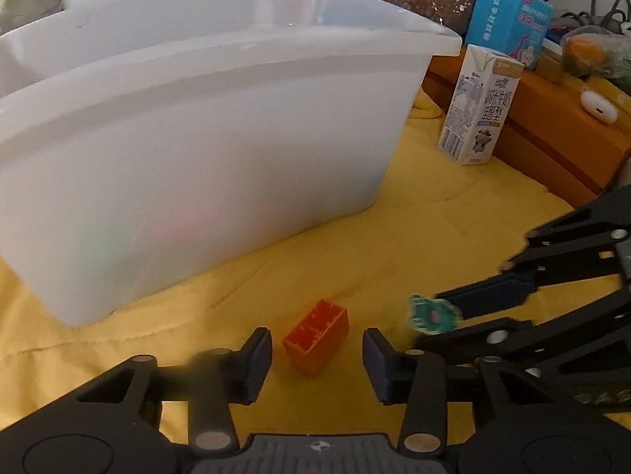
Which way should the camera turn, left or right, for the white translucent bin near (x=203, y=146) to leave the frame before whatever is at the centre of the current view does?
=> Right.
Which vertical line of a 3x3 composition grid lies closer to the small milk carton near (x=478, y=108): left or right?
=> Right.
